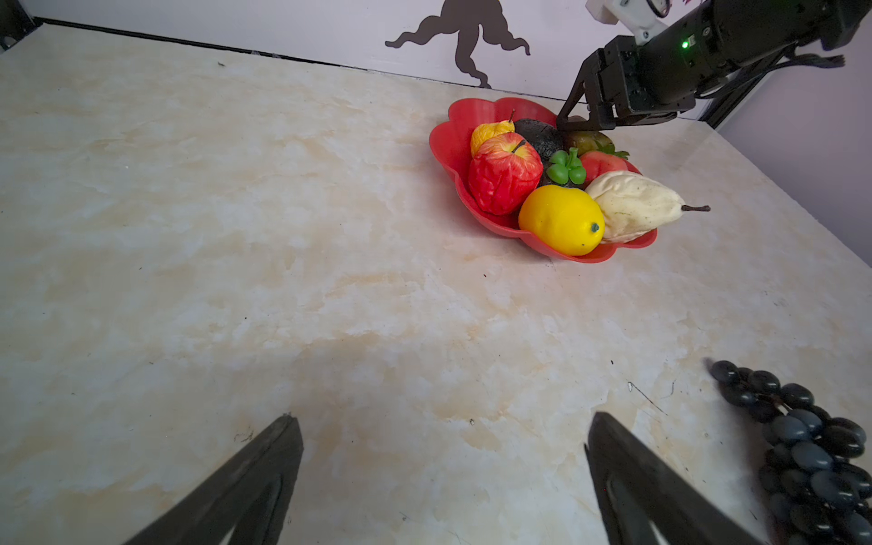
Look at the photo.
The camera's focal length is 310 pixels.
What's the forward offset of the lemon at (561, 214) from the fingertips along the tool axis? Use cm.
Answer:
Approx. 18.6 centimeters.
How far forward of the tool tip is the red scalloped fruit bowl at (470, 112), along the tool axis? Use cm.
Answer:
The red scalloped fruit bowl at (470, 112): 34.8 centimeters.
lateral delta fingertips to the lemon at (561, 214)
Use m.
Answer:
Estimate: 0.104 meters to the right.
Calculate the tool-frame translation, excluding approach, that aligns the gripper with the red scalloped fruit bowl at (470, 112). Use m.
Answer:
Move the gripper 0.038 meters to the right and 0.072 meters up.
